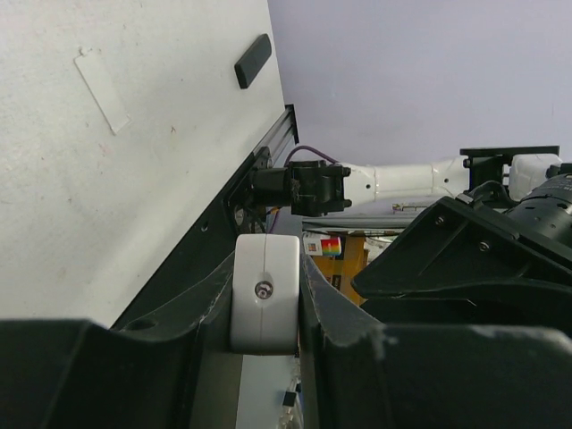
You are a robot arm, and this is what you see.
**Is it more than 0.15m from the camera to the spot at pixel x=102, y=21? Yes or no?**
yes

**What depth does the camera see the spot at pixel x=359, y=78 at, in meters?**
0.728m

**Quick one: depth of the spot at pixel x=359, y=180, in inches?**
19.8in

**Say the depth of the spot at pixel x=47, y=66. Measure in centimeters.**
23.4cm

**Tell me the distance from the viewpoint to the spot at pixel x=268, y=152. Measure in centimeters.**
63.3cm

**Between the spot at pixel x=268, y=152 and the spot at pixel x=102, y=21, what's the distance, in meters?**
0.375m

